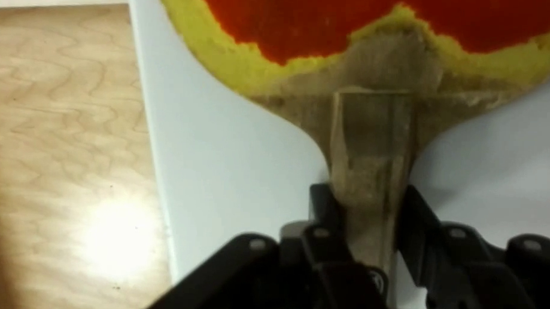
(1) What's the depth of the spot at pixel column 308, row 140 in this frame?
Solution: Roughly 0.160 m.
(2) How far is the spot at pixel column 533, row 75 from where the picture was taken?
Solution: 0.135 m from the camera.
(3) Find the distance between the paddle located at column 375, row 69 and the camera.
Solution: About 0.138 m.
